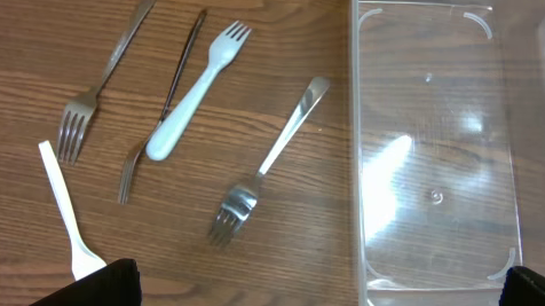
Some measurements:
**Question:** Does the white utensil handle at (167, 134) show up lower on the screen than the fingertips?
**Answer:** No.

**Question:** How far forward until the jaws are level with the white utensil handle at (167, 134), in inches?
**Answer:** Estimated 9.4 in.

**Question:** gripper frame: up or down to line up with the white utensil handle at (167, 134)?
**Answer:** The gripper should go down.

